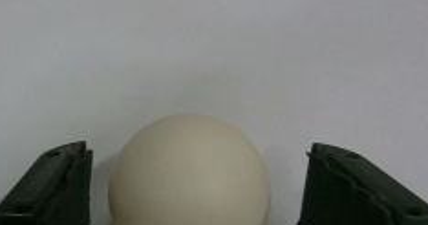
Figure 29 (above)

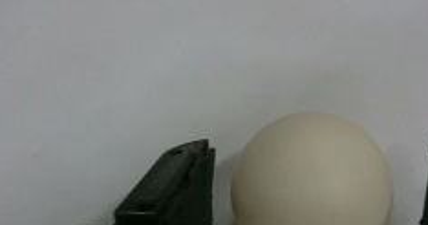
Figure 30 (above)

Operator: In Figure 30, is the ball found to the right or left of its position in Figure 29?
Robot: right
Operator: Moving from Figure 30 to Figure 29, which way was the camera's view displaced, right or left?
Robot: right
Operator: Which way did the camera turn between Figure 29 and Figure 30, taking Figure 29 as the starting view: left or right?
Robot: left
